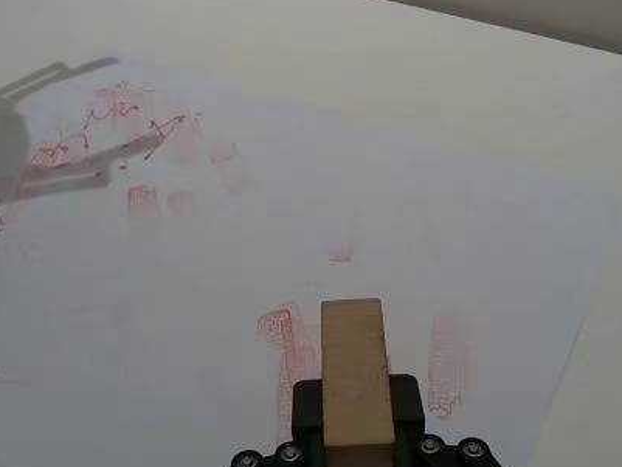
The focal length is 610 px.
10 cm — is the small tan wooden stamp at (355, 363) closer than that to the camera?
no
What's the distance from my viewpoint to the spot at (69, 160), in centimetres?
approx. 29 cm
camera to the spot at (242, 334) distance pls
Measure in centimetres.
approx. 22 cm
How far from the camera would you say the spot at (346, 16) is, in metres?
approx. 0.35 m
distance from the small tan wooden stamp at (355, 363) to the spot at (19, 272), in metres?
approx. 0.16 m
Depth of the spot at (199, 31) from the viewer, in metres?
approx. 0.35 m
